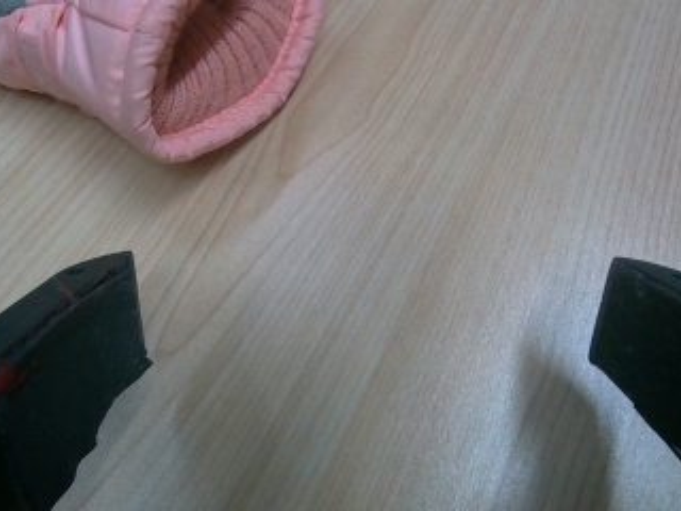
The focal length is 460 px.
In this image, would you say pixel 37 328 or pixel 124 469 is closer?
pixel 37 328

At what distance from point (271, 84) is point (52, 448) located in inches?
4.65

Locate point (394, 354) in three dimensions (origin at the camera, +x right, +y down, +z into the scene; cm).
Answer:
(1.2, 2.3, 10.8)

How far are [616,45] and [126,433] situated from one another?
0.185 m

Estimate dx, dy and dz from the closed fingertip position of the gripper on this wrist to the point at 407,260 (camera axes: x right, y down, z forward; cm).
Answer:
(1.2, -0.6, 0.6)

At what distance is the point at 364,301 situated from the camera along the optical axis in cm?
11.5

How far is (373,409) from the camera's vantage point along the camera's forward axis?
10.2cm

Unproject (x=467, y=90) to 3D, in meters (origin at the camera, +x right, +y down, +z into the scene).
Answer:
(0.040, -0.053, 0.149)

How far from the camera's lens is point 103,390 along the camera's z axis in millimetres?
76

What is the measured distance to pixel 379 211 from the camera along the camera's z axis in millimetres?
128

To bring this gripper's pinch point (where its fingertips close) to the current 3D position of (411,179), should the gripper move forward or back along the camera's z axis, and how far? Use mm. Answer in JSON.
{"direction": "forward", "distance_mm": 19}

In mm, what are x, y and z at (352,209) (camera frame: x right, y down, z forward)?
(3, -13, 128)

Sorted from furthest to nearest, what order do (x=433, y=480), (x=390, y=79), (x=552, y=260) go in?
(x=390, y=79), (x=552, y=260), (x=433, y=480)

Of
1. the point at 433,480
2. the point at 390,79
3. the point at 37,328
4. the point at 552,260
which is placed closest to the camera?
the point at 37,328

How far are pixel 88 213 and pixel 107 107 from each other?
34 millimetres

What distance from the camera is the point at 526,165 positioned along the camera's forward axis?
0.133m

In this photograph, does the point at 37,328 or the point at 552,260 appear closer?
the point at 37,328

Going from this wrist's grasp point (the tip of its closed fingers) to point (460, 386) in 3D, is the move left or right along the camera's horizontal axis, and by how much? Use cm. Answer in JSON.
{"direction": "right", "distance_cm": 2.1}

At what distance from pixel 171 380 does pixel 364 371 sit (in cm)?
4.5

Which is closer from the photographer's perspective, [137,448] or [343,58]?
[137,448]

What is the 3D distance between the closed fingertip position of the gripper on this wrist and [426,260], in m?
0.019

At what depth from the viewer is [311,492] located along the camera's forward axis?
94 mm

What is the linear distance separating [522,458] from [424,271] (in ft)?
0.153

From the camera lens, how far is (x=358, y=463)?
0.097m

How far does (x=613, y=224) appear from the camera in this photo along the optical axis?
122 millimetres

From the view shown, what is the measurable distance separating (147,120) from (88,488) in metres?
0.086

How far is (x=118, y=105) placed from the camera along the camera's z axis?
112 millimetres
